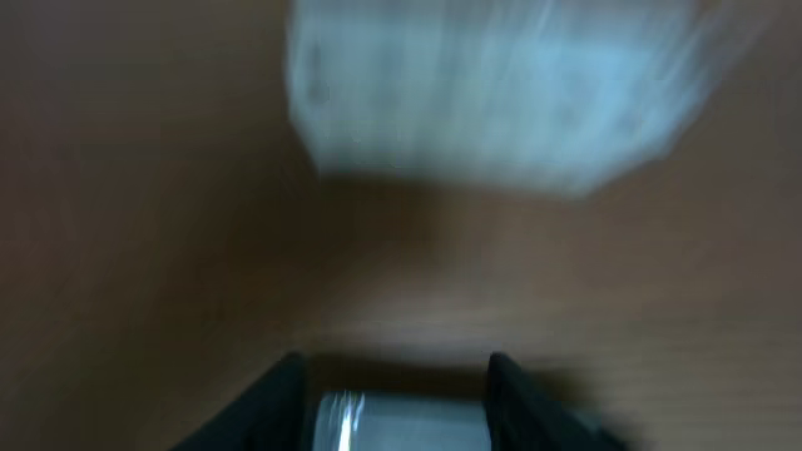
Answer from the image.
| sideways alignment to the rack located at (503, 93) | 5 centimetres to the right |
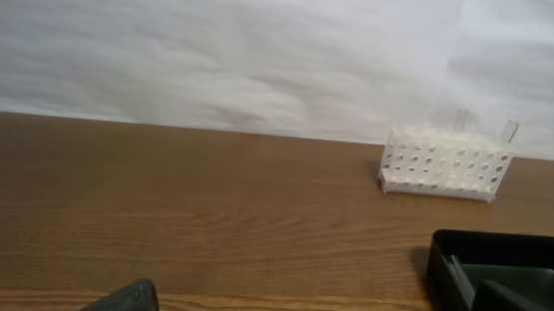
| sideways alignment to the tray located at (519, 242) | 23 centimetres to the right |
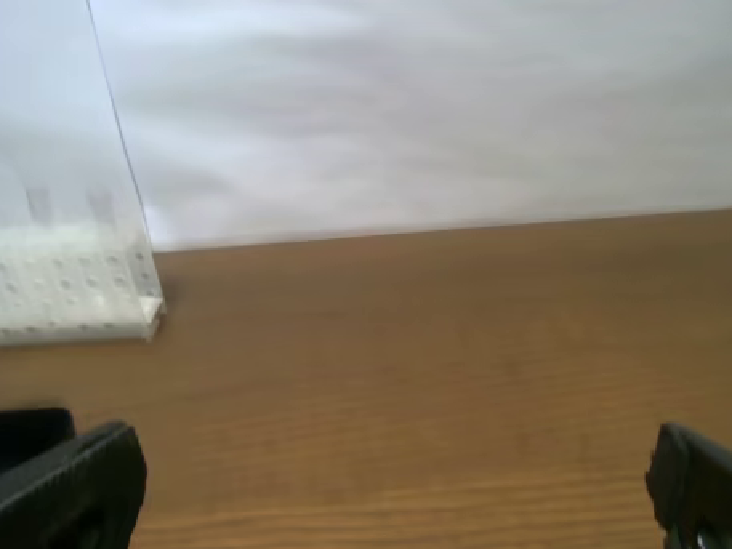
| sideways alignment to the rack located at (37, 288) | 32 centimetres to the left |
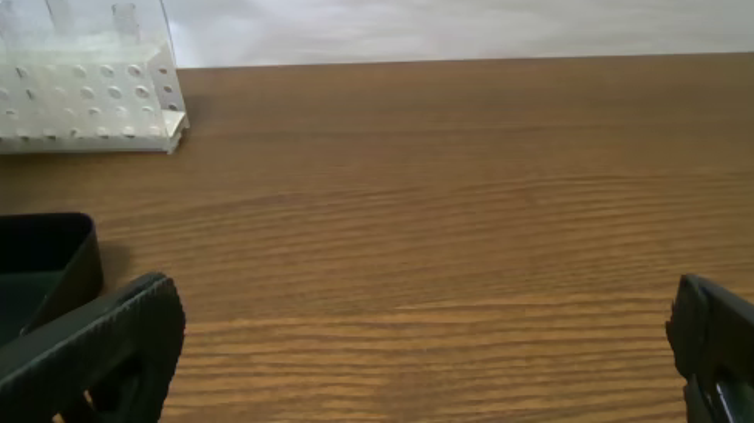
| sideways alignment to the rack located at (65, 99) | 32 centimetres to the left |
